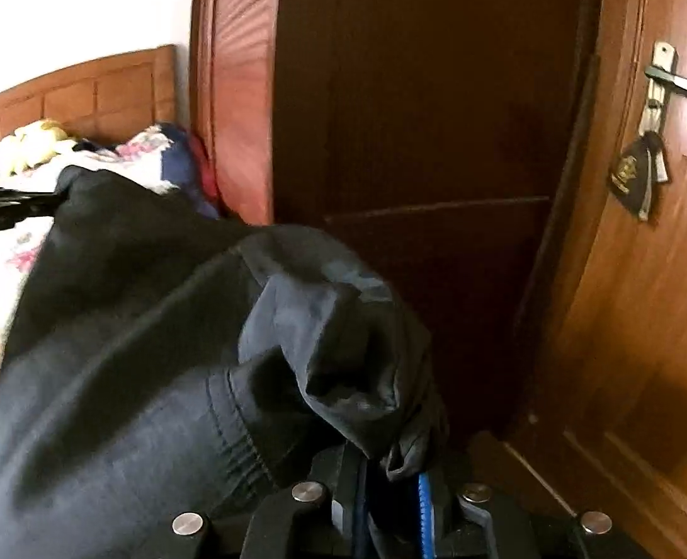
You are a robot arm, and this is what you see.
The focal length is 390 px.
The distance from the camera to the point at (x=560, y=227) is 65 cm.
The point at (x=529, y=61) sits 47 cm from the camera.
In camera coordinates, the point at (x=577, y=356) has a depth of 68 cm.
